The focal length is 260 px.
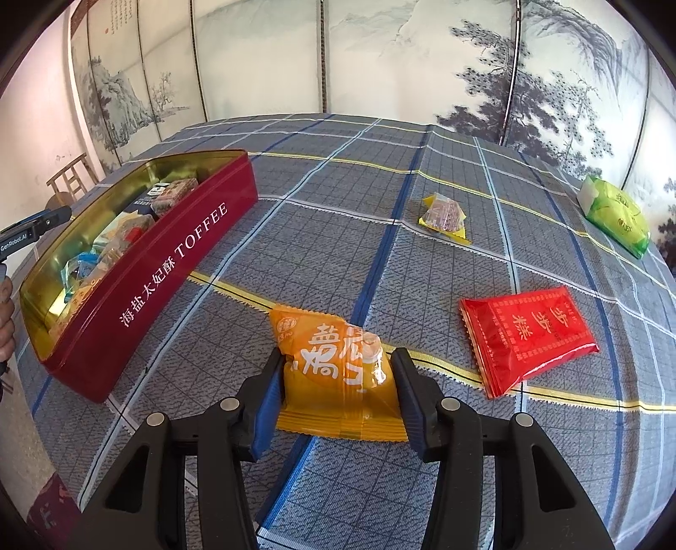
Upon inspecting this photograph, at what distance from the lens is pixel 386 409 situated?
0.310 ft

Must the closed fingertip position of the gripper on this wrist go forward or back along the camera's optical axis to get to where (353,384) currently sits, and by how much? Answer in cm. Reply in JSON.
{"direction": "back", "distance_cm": 3.6}

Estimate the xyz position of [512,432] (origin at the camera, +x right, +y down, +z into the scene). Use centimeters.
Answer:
(5.3, 4.4, 5.7)

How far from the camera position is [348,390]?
93 millimetres

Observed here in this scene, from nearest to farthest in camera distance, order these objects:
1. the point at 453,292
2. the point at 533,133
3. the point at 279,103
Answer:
the point at 453,292 → the point at 533,133 → the point at 279,103

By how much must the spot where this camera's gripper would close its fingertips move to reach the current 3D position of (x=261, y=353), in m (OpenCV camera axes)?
(-0.042, -0.001, 0.002)

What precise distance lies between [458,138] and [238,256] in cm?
45.9

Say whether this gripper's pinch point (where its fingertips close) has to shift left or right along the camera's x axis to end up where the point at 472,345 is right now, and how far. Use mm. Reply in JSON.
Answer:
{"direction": "right", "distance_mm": 74}

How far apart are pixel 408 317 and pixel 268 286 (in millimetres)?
88

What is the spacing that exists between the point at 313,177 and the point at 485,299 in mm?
212

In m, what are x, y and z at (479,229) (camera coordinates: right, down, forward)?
(0.125, -0.051, 0.202)

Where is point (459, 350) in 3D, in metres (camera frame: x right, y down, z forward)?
(0.067, 0.035, 0.130)

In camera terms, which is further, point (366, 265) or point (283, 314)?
point (366, 265)

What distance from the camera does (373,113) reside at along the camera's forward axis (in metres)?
0.596

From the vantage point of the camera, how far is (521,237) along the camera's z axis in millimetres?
198

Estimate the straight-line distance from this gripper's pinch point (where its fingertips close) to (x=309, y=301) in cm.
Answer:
4.1

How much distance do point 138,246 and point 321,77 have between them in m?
0.710

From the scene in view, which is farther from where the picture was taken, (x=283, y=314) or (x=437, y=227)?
(x=437, y=227)

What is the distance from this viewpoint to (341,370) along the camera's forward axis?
94 millimetres

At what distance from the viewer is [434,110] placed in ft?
1.714

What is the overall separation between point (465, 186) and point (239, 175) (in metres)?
0.239

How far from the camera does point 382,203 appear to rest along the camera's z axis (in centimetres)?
22.8

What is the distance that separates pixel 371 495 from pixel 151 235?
183 millimetres

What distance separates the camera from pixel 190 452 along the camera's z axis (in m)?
0.060

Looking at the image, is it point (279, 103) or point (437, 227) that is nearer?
point (437, 227)

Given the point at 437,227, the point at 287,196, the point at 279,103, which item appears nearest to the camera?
the point at 437,227

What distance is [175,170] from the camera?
0.813 ft
